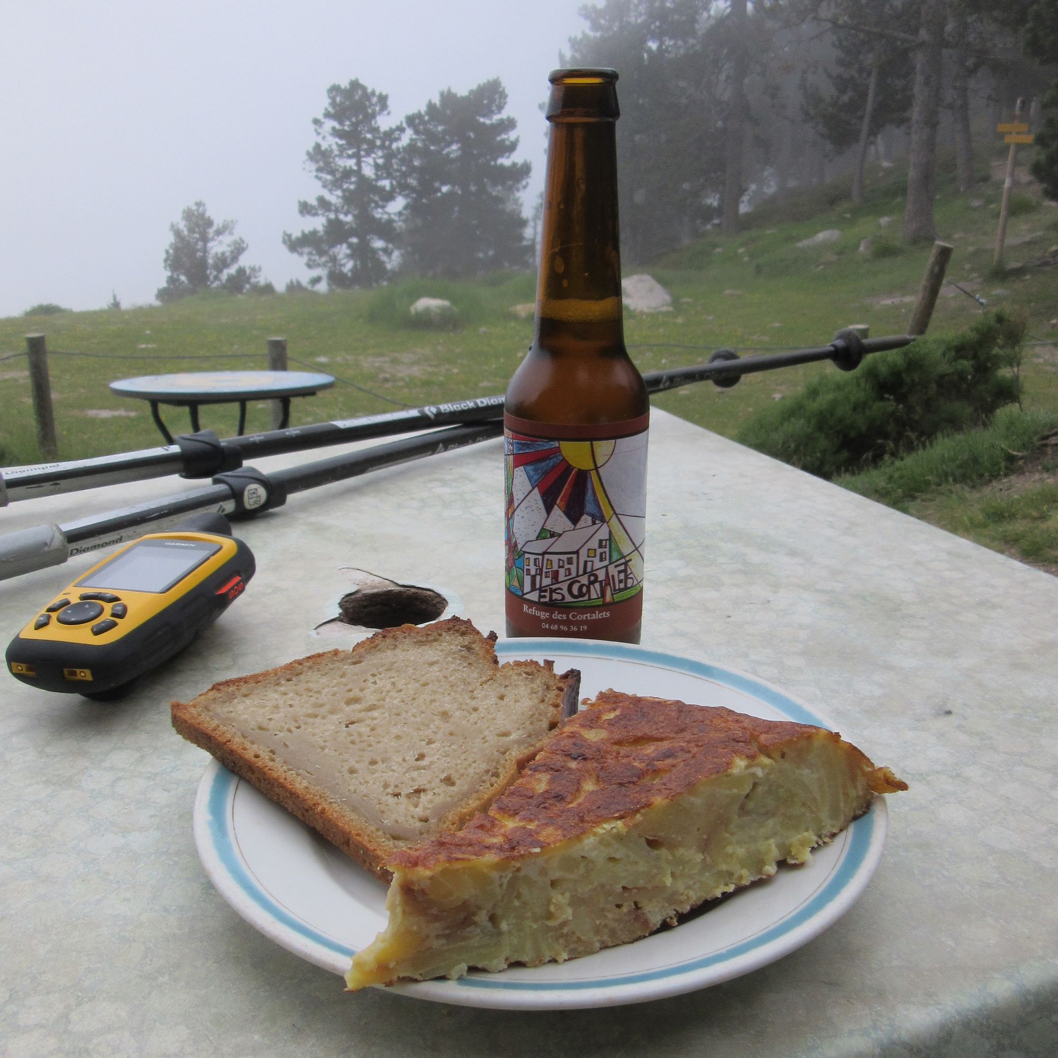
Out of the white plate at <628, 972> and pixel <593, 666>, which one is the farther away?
pixel <593, 666>

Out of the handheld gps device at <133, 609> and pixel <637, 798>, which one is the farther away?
the handheld gps device at <133, 609>

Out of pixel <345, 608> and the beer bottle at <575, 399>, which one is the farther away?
pixel <345, 608>

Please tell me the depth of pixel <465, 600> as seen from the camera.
0.723 m

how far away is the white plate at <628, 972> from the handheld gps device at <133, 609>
0.281 m

